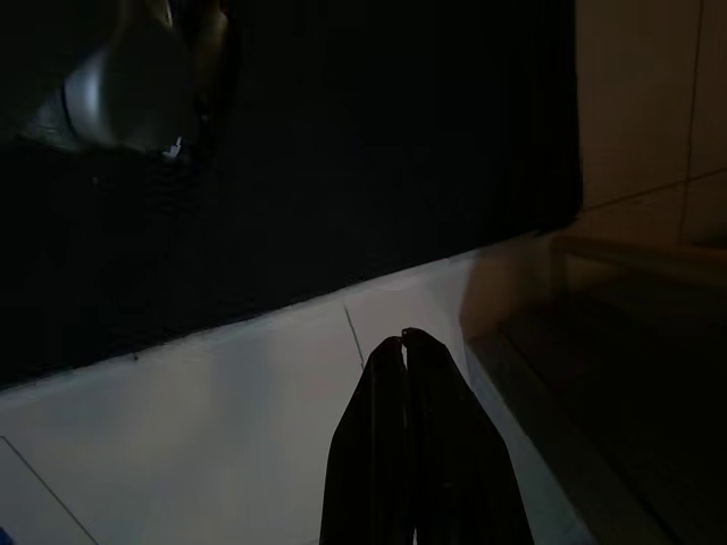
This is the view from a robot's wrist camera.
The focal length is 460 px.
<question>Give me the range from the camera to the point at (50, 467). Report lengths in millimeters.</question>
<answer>821 millimetres</answer>
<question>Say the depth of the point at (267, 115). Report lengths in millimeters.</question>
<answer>616 millimetres</answer>
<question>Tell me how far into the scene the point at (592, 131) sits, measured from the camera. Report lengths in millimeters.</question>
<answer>737 millimetres</answer>
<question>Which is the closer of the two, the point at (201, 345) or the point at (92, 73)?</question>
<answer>the point at (92, 73)</answer>
